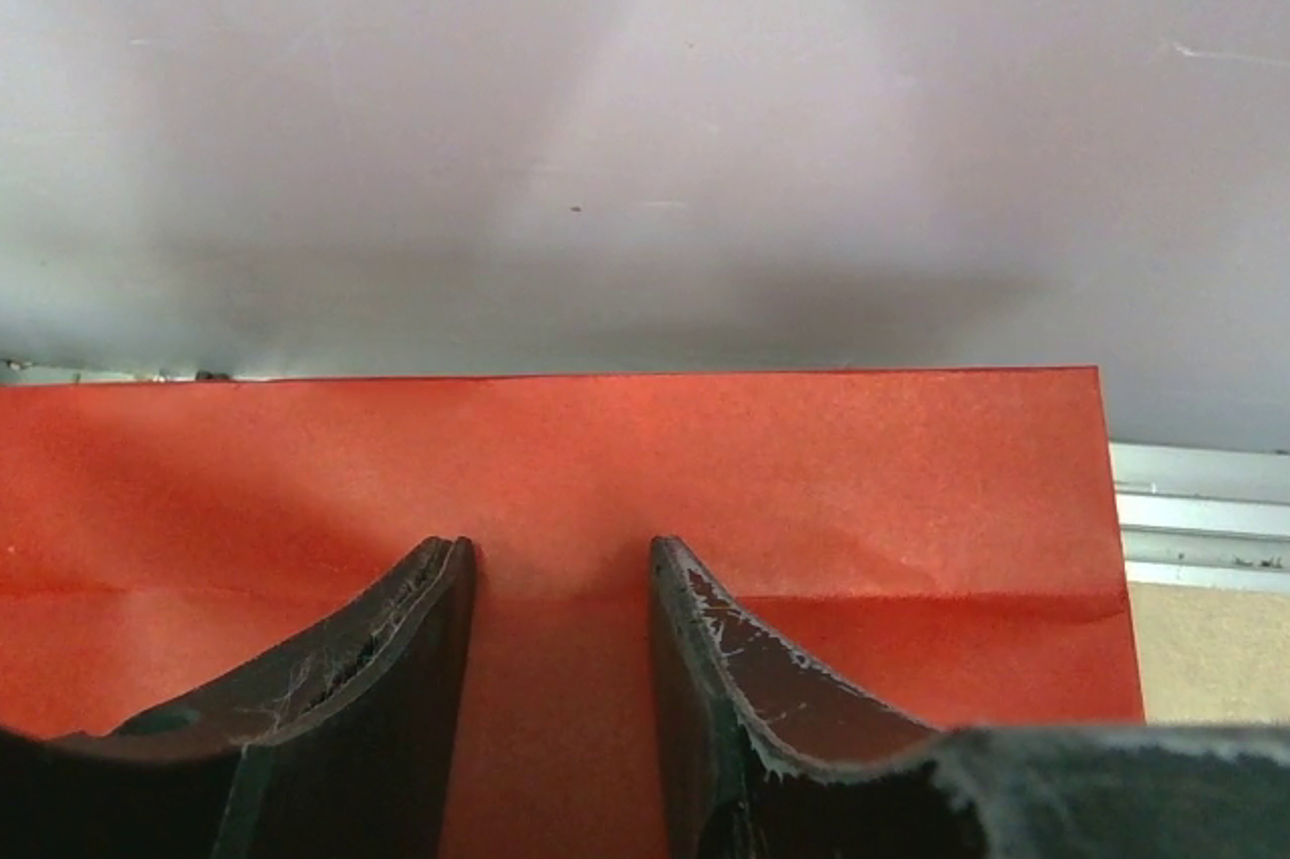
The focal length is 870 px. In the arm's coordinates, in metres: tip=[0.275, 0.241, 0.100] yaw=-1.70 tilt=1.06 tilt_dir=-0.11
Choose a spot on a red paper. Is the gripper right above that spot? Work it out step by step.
Red paper: at (109, 533)
Going straight down, the gripper lands at: (559, 554)
Error right in the picture ≈ -0.082 m
Error up in the picture ≈ 0.002 m
Picture right, in the arm's axes = (cos(yaw), sin(yaw)) = (cos(-1.70), sin(-1.70)) = (-0.129, -0.992)
Picture up, in the arm's axes = (-sin(yaw), cos(yaw)) = (0.992, -0.129)
Move = error right · picture right + error up · picture up = -0.082 · (-0.129, -0.992) + 0.002 · (0.992, -0.129) = (0.013, 0.081) m
Target = tip + move = (0.275, 0.241) + (0.013, 0.081) = (0.288, 0.322) m
Length of the move = √(0.013² + 0.081²) = 0.082 m
Lined up (within 0.02 m)? 0.082 ≥ 0.02, so no
